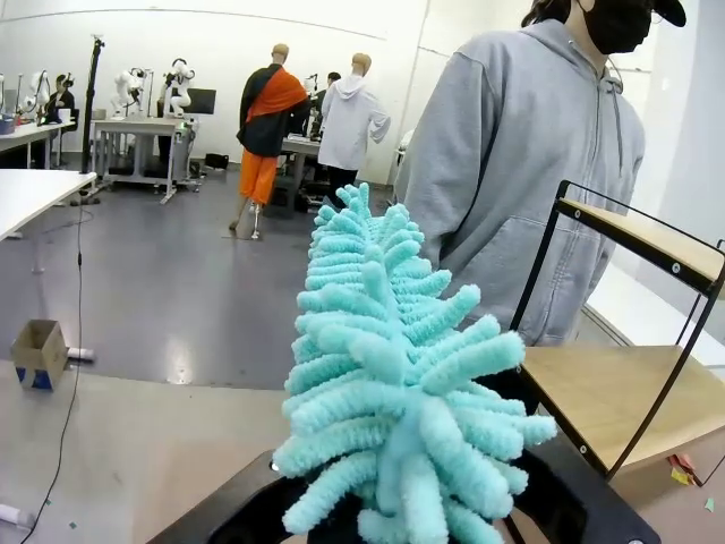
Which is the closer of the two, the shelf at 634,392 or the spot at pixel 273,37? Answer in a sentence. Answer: Of the spot at pixel 273,37 and the shelf at 634,392, the one nearer the lens is the shelf at 634,392.
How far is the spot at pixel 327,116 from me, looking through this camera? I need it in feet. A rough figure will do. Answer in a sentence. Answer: The depth of the spot at pixel 327,116 is 9 ft.
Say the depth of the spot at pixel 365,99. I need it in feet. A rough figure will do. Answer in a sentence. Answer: The z-distance from the camera to the spot at pixel 365,99 is 9 ft.
